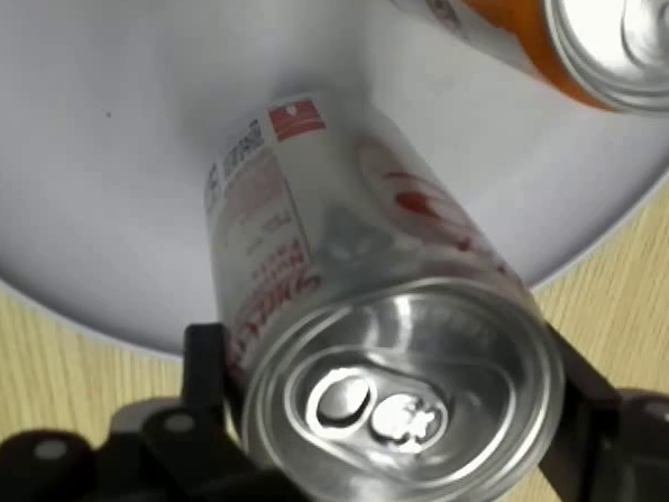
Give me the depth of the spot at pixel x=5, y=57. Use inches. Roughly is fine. 9 in
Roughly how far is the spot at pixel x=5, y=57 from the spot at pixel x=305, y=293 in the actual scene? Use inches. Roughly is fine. 5 in
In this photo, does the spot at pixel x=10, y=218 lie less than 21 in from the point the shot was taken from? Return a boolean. true
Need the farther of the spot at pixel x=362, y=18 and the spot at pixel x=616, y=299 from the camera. the spot at pixel x=616, y=299
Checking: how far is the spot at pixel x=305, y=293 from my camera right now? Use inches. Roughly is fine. 5 in
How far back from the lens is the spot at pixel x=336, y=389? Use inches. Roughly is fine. 6 in
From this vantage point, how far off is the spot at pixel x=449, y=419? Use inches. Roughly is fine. 6 in
